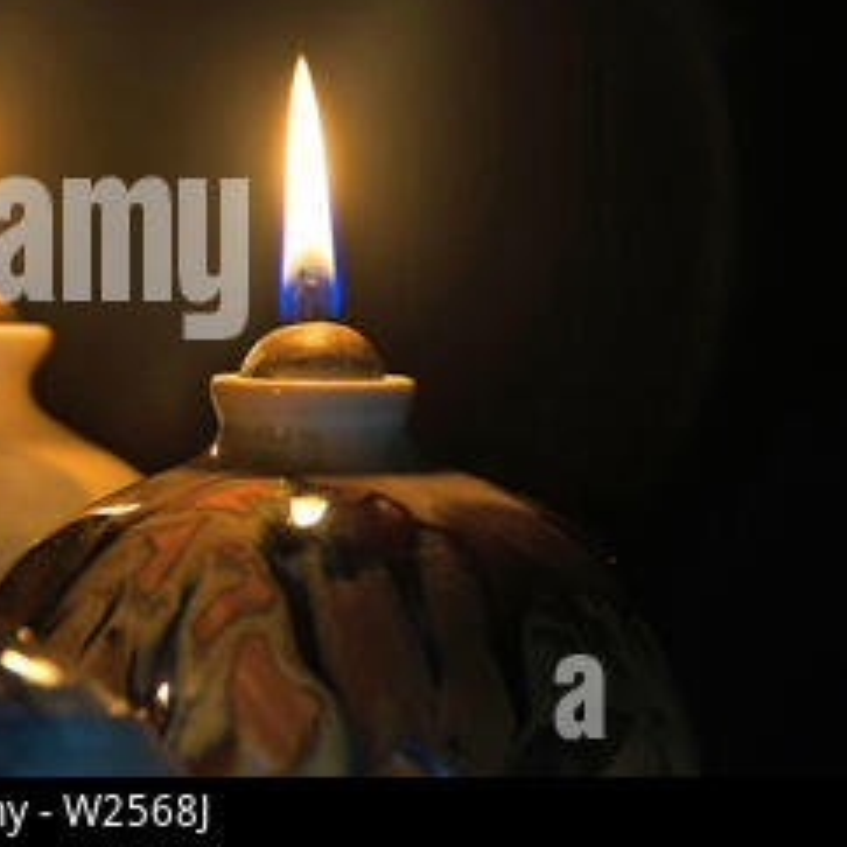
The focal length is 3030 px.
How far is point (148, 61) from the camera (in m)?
0.49
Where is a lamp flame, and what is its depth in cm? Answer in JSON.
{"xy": [306, 211], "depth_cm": 39.6}
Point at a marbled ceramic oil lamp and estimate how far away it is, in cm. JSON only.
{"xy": [341, 579], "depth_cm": 34.6}
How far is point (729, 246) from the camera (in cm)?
47.8
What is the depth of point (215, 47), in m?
0.49
